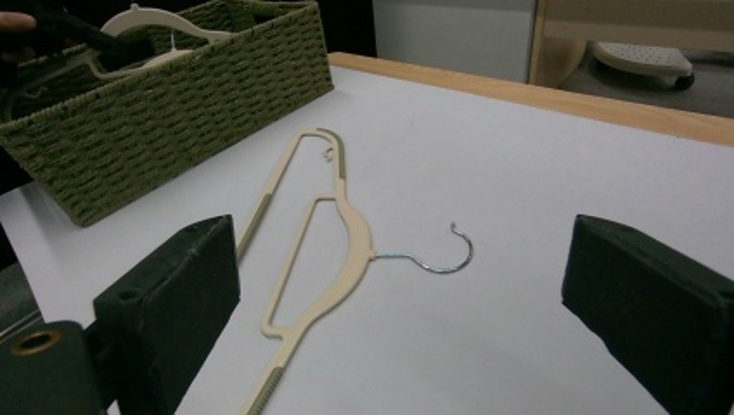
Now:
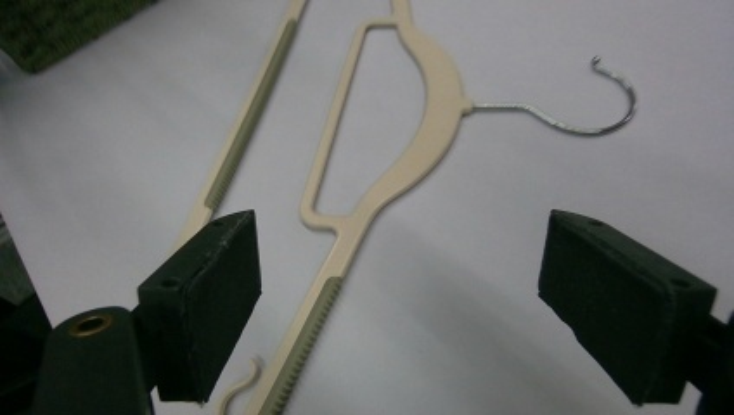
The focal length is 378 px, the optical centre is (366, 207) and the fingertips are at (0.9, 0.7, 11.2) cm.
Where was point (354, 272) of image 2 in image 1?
[291, 365]
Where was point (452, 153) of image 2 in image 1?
[361, 285]
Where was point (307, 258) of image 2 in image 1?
[261, 356]
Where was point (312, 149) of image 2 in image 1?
[273, 283]
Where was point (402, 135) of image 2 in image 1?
[331, 274]
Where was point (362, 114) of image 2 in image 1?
[307, 260]
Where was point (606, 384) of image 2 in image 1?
out of view
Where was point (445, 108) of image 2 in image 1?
[359, 255]
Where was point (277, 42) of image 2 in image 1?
[257, 209]
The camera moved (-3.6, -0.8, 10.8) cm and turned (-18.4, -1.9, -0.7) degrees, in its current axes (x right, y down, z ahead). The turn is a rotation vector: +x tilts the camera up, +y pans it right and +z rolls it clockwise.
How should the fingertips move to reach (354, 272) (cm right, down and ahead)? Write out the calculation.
Same point in image 1: (291, 365)
Lens distortion: small
With the camera's turn undone = (291, 365) rotated by (18.4, 1.9, 0.7) degrees = (308, 234)
Parallax in x = 308 - 354 = -46 px
Pixels from centre = 308 - 366 = -58 px
Depth = (focal length * move right - pixels from centre * move ahead) / parallax = (378 * (-3.6) - (-58) * 10.8) / (-46) = (-1360.8 - (-626.4)) / (-46) = -734.4 / (-46) = 16.0 cm
Right of the camera = (x - centre x) * depth / focal length = (354 - 366) * 16.0 / 378 = -0.5 cm
Down from the camera = (y - centre y) * depth / focal length = (272 - 207) * 16.0 / 378 = 2.8 cm
From the fingertips = (right, down, depth) - fingertips = (-0.5, 2.8, 16.0) - (0.9, 0.7, 11.2) = (-1.4, 2.1, 4.8) cm
Between the fingers? no
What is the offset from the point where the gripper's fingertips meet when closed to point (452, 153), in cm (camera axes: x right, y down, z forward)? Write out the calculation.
Same point in image 1: (361, 285)
Lens distortion: small
With the camera's turn undone = (361, 285) rotated by (18.4, 1.9, 0.7) degrees = (373, 162)
Parallax in x = 373 - 452 = -79 px
Pixels from centre = 373 - 366 = 7 px
Depth = (focal length * move right - pixels from centre * move ahead) / parallax = (378 * (-3.6) - 7 * 10.8) / (-79) = (-1360.8 - 75.6) / (-79) = -1436.4 / (-79) = 18.2 cm
Right of the camera = (x - centre x) * depth / focal length = (452 - 366) * 18.2 / 378 = 4.1 cm
Down from the camera = (y - centre y) * depth / focal length = (153 - 207) * 18.2 / 378 = -2.6 cm
From the fingertips = (right, down, depth) - fingertips = (4.1, -2.6, 18.2) - (0.9, 0.7, 11.2) = (3.2, -3.3, 7.0) cm
Between the fingers? no
